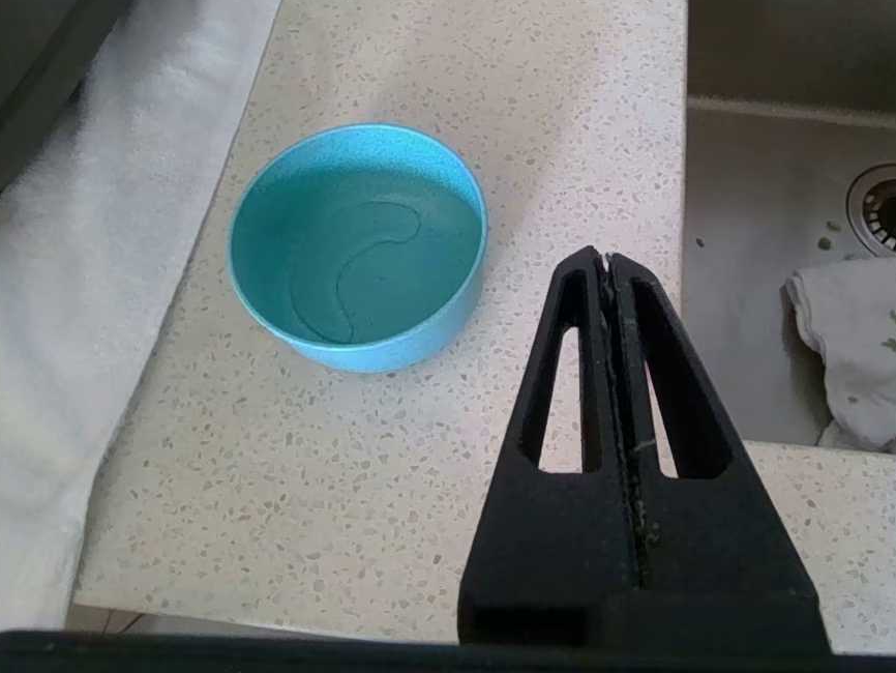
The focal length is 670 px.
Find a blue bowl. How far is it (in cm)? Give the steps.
Location: (359, 243)
Edges: (339, 369), (374, 124)
Size in pixels = √((374 - 339)² + (369 - 124)²) = 247 px
Actual size ≈ 11.4 cm
Depth = focal length · actual size / size in pixels = 670 · 11.4 / 247 = 30.9 cm
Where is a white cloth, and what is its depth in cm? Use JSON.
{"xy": [2, 343], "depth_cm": 32.1}
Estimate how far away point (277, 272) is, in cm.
32.0
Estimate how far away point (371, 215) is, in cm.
34.0
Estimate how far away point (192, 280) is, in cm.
34.2
